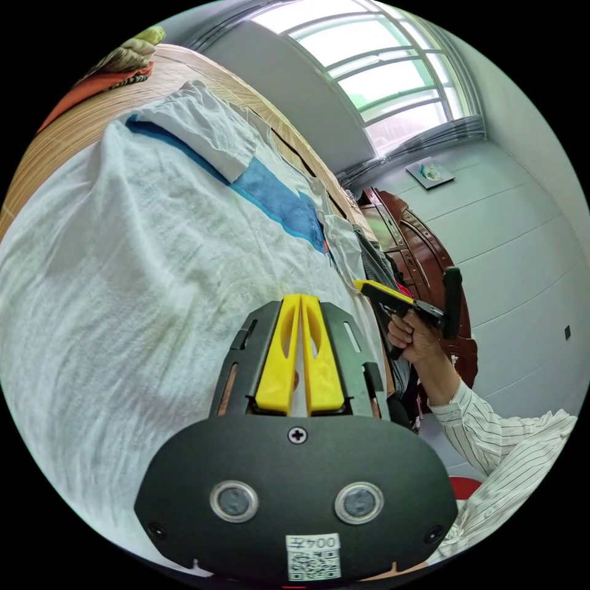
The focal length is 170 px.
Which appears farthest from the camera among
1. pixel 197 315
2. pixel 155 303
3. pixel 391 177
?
pixel 391 177

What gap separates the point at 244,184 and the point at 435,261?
2.345 metres

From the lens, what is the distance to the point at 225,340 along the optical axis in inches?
7.15

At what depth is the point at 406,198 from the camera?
2236 mm

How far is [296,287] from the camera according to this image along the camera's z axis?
31.9cm

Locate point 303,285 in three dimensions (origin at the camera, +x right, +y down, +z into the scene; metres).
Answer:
(0.013, -0.032, 0.340)

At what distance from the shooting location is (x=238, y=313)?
0.682ft

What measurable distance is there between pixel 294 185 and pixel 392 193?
2.967 metres

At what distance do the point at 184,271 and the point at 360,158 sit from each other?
381.1cm

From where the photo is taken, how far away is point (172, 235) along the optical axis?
0.158 metres

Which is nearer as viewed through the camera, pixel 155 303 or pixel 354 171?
pixel 155 303

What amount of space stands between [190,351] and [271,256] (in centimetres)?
20.2

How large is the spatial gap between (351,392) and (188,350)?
5.81 inches

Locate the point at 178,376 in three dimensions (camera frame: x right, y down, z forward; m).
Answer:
(-0.105, 0.066, 0.126)

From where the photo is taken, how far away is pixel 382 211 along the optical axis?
2206 mm

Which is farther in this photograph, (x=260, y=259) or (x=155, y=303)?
(x=260, y=259)

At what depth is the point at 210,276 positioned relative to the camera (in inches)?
7.45

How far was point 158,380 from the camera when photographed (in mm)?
110

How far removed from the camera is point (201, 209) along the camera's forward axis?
198 mm

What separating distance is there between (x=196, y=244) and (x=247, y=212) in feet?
0.438

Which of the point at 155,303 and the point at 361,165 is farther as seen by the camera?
the point at 361,165

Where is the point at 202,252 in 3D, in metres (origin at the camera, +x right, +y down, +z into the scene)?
(-0.113, -0.059, 0.187)

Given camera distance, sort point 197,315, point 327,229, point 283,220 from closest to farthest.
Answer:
point 197,315 → point 283,220 → point 327,229
